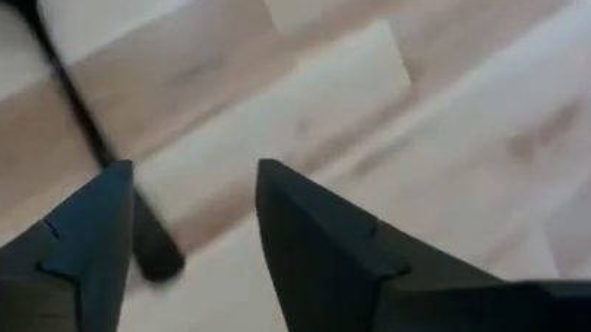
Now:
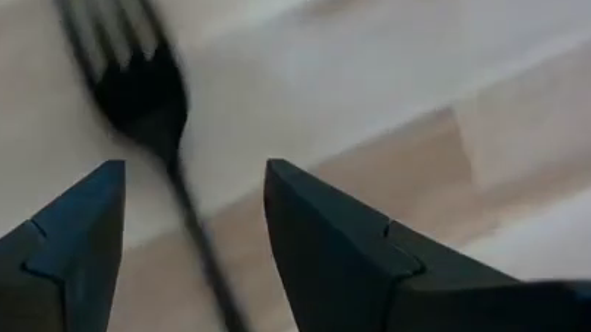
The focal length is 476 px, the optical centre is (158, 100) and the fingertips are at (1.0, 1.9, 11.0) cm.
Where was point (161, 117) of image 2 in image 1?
out of view
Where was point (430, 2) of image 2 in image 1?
out of view
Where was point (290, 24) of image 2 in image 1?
out of view
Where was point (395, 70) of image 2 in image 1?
out of view
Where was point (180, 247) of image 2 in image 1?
[51, 94]
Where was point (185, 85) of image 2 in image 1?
out of view
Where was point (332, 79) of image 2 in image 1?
out of view
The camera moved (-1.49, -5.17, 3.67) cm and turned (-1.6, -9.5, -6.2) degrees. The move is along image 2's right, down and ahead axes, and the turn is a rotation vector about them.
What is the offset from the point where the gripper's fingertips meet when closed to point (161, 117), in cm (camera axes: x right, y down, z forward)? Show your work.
Same point in image 1: out of view, so can't triangulate
Depth: about 12.7 cm
Right of the camera = (x - centre x) * depth / focal length = (161 - 158) * 12.7 / 476 = 0.1 cm
Down from the camera = (y - centre y) * depth / focal length = (117 - 100) * 12.7 / 476 = 0.5 cm
From the fingertips = (right, down, depth) - fingertips = (0.1, 0.5, 12.7) - (1.0, 1.9, 11.0) = (-0.9, -1.4, 1.7) cm
If I closed now, would that point be between the fingertips? no
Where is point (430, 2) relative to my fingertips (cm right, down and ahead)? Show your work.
Same point in image 1: out of view, so can't triangulate
Depth: about 13.5 cm
Right of the camera = (x - centre x) * depth / focal length = (430 - 158) * 13.5 / 476 = 7.7 cm
Down from the camera = (y - centre y) * depth / focal length = (2 - 100) * 13.5 / 476 = -2.8 cm
From the fingertips = (right, down, depth) - fingertips = (7.7, -2.8, 13.5) - (1.0, 1.9, 11.0) = (6.7, -4.7, 2.5) cm
If I closed now, would that point be between the fingertips? no
